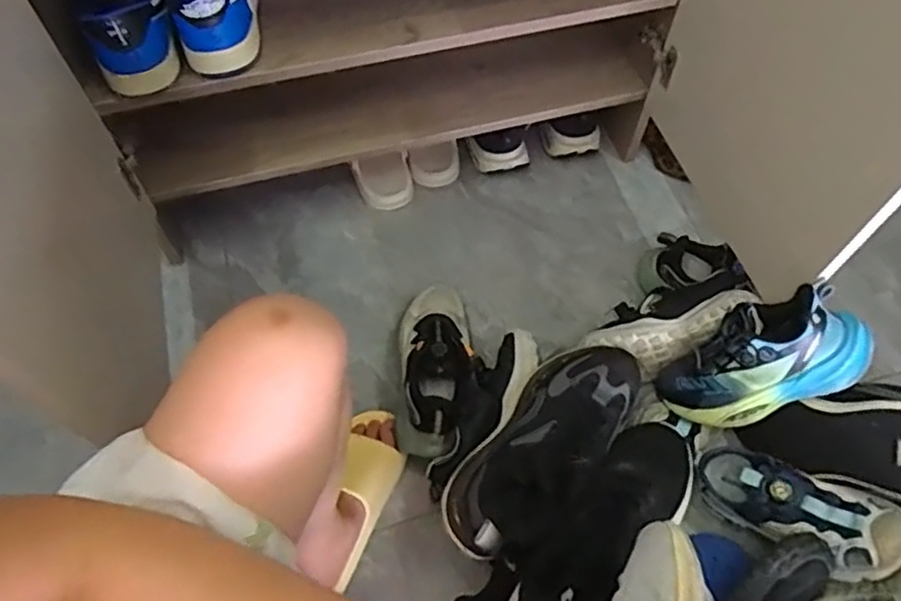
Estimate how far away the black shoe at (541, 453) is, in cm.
70.8
